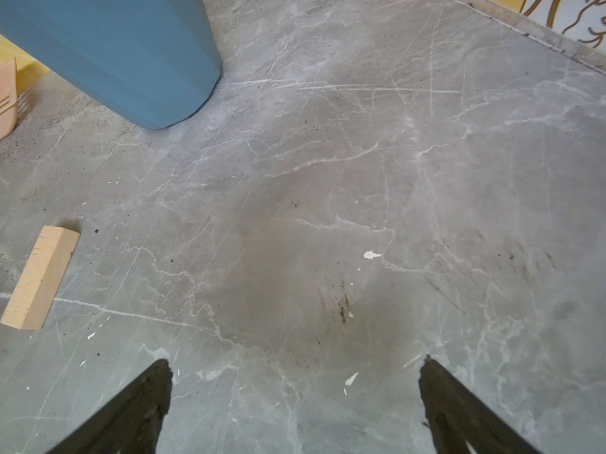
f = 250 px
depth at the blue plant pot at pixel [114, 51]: 158 mm.
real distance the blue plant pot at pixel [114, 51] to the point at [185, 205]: 103 mm.
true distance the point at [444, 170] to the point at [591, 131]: 85 mm.
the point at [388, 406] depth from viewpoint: 137 mm.
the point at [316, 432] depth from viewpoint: 139 mm.
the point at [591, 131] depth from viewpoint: 165 mm.
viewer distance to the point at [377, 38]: 222 mm.
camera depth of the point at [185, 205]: 203 mm.
